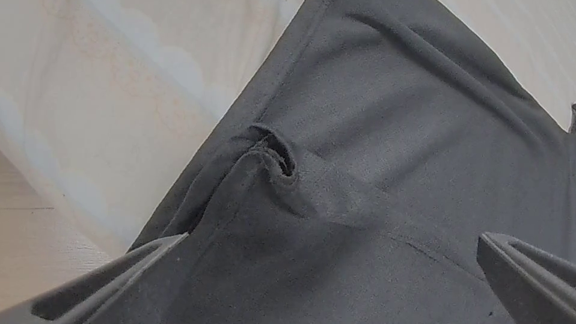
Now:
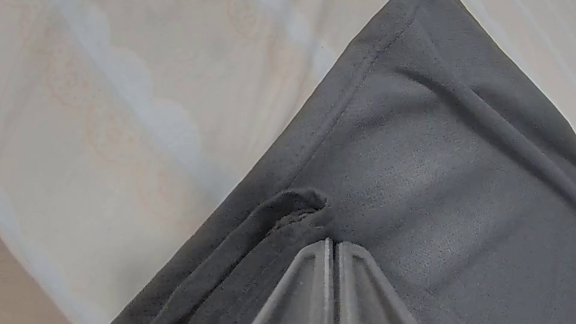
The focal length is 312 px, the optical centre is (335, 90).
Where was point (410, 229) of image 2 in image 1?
[367, 134]
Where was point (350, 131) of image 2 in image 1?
[314, 61]
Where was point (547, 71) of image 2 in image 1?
[480, 15]
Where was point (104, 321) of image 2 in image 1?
[140, 225]
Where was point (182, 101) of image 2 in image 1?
[184, 46]
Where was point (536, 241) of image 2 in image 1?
[476, 151]
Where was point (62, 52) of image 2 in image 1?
[82, 17]
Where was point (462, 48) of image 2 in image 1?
out of view
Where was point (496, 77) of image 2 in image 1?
[429, 18]
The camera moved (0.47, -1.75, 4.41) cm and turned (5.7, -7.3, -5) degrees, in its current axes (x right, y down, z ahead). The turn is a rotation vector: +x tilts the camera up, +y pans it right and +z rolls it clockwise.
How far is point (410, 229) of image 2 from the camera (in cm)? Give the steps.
Match in image 1: (367, 134)
Lens distortion: too large to triangulate
Estimated depth ≈ 13.8 cm
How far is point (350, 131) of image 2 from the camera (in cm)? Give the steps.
Match in image 1: (314, 61)
Lens distortion: small
Corrected for the turn = (314, 61) rotated by (-5.7, 7.3, 5) degrees = (355, 92)
Shift in y = 92 − 131 = -39 px
Pixels from centre = 92 − 90 = 2 px
Depth = (focal length × move down − pixels from centre × move ahead) / shift = (312 × (-1.75) − 2 × 4.41) / (-39) = (-546 − 8.82) / (-39) = -554.82 / (-39) = 14.2 cm
